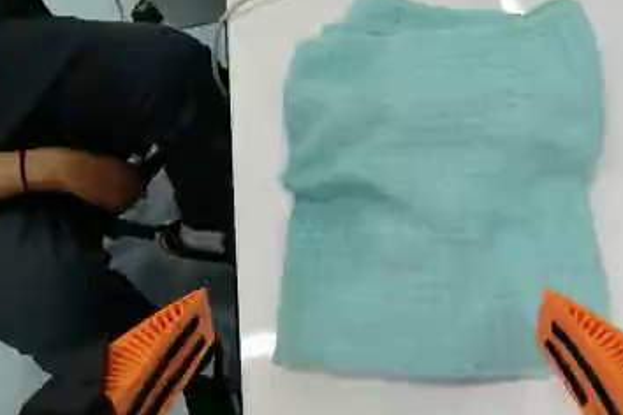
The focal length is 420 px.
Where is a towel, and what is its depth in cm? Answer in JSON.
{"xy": [439, 194], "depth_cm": 21.1}
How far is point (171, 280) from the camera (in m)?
1.085
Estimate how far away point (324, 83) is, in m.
0.267
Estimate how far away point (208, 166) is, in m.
0.686
